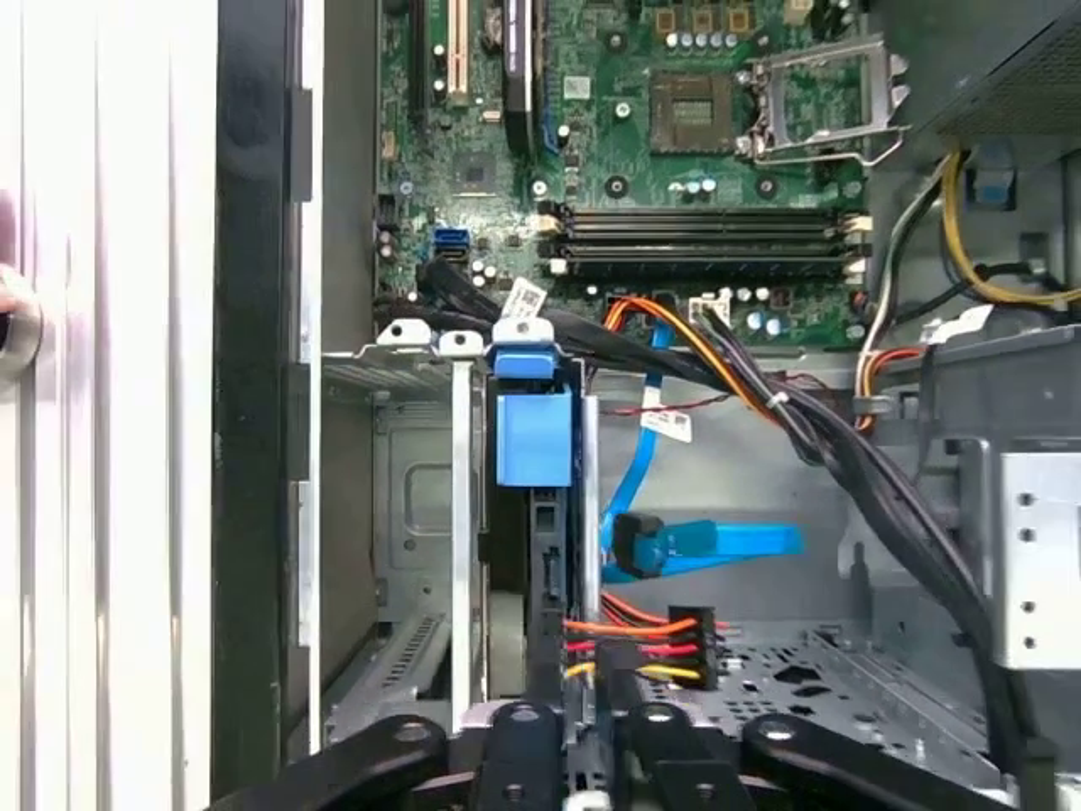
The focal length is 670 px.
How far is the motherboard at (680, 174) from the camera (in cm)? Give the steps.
Actual size ≈ 24.2 cm
Edges: (379, 174), (863, 174)
Apparent size = 863 - 379 = 484 px
Depth = focal length * actual size / apparent size = 670 * 24.2 / 484 = 33.5 cm
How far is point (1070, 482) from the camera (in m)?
0.185
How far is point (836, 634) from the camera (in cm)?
33.8
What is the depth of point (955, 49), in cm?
27.2
